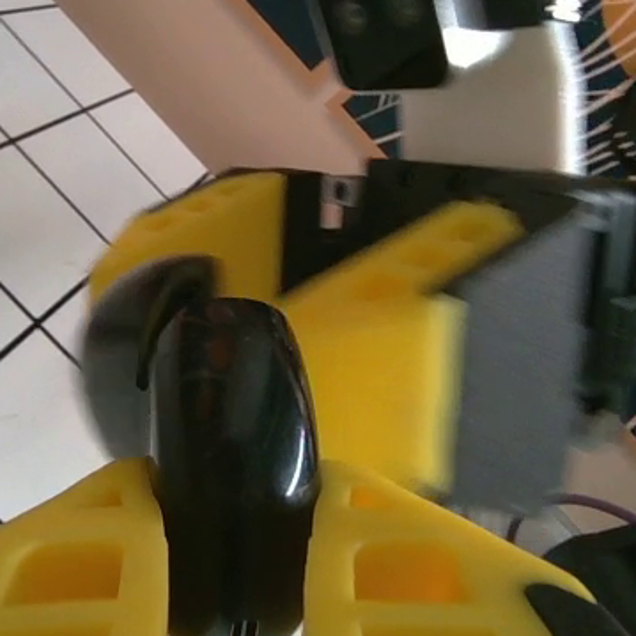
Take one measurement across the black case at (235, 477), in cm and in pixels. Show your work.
Physical size ≈ 1.9 cm
Edges: (152, 486), (318, 470)
Size in pixels = √((318 - 152)² + (486 - 470)²) = 167 px
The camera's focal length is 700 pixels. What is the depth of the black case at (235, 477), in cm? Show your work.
Depth = focal length · physical size / size in pixels = 700 · 1.9 / 167 = 8.0 cm
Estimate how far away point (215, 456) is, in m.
0.075
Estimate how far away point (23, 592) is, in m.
0.068
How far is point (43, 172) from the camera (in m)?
0.460
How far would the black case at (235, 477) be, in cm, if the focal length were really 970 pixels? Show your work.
Depth = focal length · physical size / size in pixels = 970 · 1.9 / 167 = 11.0 cm
